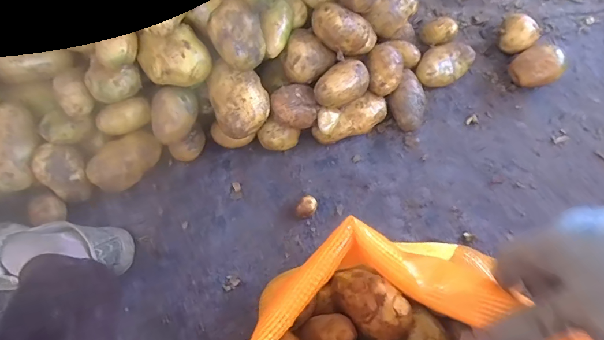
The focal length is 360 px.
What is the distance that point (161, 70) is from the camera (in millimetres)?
490

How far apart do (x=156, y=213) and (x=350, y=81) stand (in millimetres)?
361

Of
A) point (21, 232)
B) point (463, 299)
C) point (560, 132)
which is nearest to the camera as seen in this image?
point (463, 299)

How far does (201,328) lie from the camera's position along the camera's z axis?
506 mm

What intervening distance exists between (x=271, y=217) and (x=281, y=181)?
0.060 metres

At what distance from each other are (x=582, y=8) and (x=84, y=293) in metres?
0.949

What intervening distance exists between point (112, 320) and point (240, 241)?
0.190 metres

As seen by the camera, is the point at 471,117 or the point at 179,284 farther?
the point at 471,117

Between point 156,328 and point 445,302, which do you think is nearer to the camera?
point 445,302

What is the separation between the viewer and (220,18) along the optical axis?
1.533ft

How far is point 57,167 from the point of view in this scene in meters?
0.521

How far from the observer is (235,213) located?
22.12 inches

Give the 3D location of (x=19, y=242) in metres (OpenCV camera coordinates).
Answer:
(-0.373, 0.096, 0.476)

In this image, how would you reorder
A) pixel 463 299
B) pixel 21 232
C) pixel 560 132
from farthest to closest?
pixel 560 132 > pixel 21 232 > pixel 463 299

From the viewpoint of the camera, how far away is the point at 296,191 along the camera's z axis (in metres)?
0.577

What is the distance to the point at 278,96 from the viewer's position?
0.527 m

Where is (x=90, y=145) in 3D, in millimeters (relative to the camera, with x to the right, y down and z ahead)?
(-333, -39, 567)

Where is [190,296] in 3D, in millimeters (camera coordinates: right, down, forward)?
(-160, 181, 518)

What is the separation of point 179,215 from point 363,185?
29.5cm

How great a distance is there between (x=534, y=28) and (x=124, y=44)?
63.9cm

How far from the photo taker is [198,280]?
525 millimetres

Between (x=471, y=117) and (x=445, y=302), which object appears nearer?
(x=445, y=302)

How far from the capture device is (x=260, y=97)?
20.37 inches
